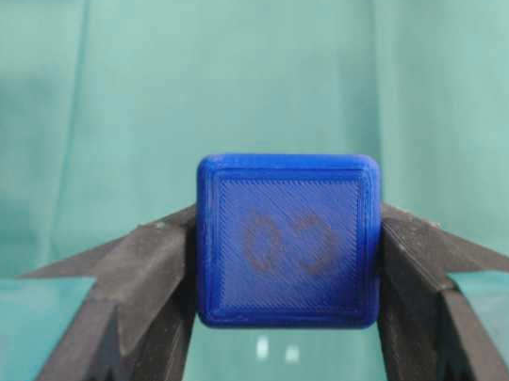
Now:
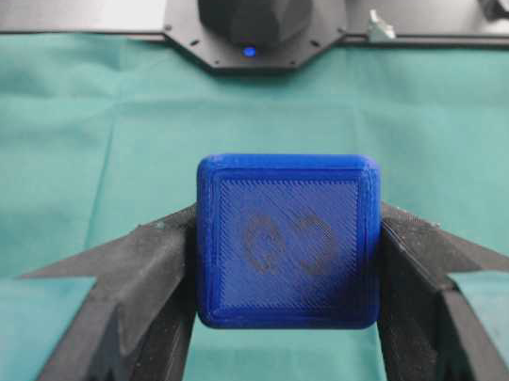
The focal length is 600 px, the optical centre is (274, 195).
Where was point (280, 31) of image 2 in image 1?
out of view
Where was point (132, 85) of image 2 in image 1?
out of view
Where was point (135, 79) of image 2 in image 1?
out of view
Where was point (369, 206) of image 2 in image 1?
moved
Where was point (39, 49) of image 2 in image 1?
out of view
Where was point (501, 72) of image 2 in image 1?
out of view
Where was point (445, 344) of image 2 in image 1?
on the gripper
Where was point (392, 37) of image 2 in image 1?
out of view
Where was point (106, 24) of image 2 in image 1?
out of view
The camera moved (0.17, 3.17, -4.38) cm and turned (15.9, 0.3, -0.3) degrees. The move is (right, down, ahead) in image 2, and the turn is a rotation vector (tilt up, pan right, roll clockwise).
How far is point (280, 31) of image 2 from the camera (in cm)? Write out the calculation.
Same point in image 1: out of view, so can't triangulate
Depth by eye ≈ 61.7 cm
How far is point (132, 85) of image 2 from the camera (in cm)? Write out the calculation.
Same point in image 1: out of view, so can't triangulate
Depth by eye ≈ 61.3 cm
